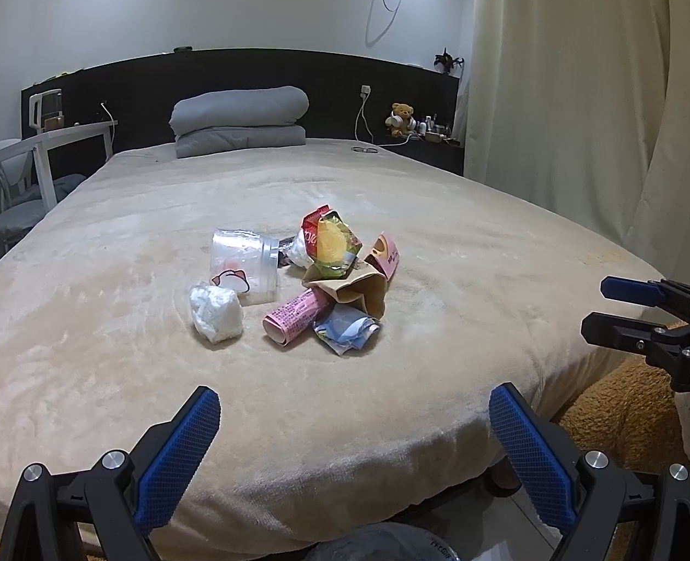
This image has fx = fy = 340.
Q1. How much further from the lens than the brown paper bag at pixel (355, 288) is the teddy bear at pixel (402, 118) (millimetres)? Return JSON.
A1. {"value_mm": 1772}

Q2. Range to the pink carton at pixel (296, 316) (millimetres)? Return JSON.
A2. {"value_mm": 309}

Q3. Camera distance of the beige bed at pixel (82, 359) (millimetres)? Return JSON.
A3. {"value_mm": 244}

Q4. What's the z-distance of the white tissue wad at pixel (216, 312) from the camera (millimetres)? Return JSON.
A4. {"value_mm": 290}

Q5. What's the depth of the yellow-red snack packet at pixel (331, 247) in this frame (millimetres)? Return JSON.
A5. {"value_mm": 326}

Q6. Measure how far the beige bed at pixel (82, 359) and the blue wrapper at pixel (347, 330) are from each other. Report lengths in millimetres. Return JSON.
A6. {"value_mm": 263}

